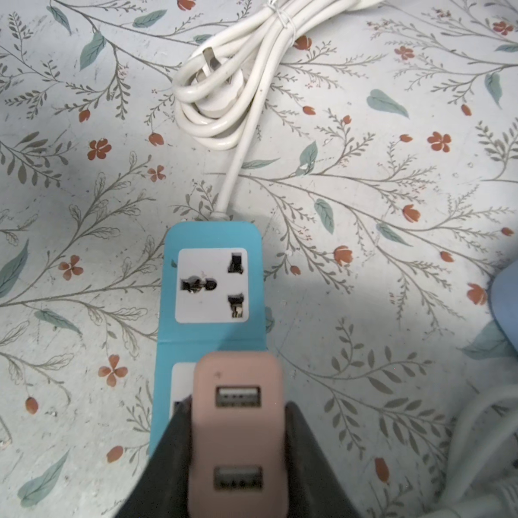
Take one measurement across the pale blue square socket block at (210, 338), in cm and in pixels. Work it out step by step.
Physical size ~ 4.8 cm
Edge pixels: (158, 335), (265, 343)
Apparent size = sqrt((265 - 158)**2 + (343 - 335)**2) = 107 px
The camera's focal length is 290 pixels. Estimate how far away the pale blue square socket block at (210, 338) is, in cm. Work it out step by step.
Distance from the camera = focal length * physical size / apparent size = 290 * 4.8 / 107 = 13.0 cm
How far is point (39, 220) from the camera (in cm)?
18.2
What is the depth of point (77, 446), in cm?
14.2
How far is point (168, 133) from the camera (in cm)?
20.4
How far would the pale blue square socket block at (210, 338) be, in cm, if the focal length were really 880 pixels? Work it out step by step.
Distance from the camera = focal length * physical size / apparent size = 880 * 4.8 / 107 = 39.5 cm
